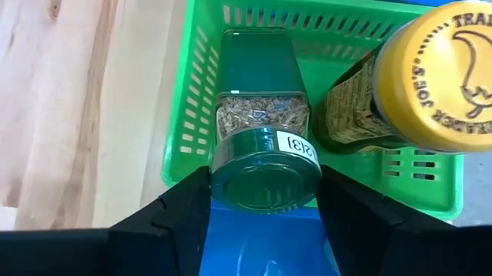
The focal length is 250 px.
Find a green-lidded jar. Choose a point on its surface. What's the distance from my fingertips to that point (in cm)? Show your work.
Where the fingertips would meet: pixel (269, 179), depth ≈ 10.9 cm
Green-lidded jar: pixel (261, 131), depth ≈ 9.2 cm
Ahead = object depth − fingertip depth = 9.2 − 10.9 = -1.7 cm
Right of the fingertips ≈ -0.4 cm
Down from the fingertips ≈ -2.1 cm
Straight-line distance = √(ahead² + right² + down²) = √((-1.7)² + (-0.4)² + (-2.1)²) = 2.7 cm
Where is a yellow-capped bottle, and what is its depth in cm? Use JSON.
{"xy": [430, 77], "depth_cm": 7.8}
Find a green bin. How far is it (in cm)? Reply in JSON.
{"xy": [195, 100], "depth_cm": 15.0}
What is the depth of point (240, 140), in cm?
9.2
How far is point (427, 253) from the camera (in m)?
0.05
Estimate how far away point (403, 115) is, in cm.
8.1
